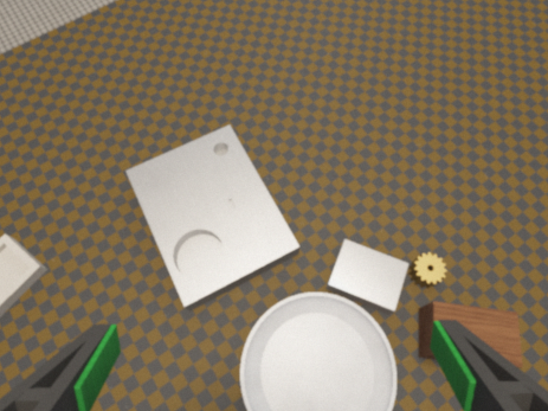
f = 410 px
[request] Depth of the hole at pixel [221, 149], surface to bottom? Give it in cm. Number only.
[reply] 1.5
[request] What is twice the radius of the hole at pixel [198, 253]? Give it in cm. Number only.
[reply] 5.1
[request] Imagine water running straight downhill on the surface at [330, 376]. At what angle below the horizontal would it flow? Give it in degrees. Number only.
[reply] 0
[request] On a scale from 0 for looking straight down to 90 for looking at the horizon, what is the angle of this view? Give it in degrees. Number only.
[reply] 22
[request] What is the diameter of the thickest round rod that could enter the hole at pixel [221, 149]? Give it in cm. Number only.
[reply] 1.7
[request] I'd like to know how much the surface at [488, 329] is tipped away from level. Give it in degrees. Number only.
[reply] 0
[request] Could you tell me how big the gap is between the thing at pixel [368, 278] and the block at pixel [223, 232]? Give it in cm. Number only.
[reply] 4.0
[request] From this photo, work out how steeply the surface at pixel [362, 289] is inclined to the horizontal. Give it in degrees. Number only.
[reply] 1
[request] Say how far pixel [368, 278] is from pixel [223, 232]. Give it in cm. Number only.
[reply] 15.5
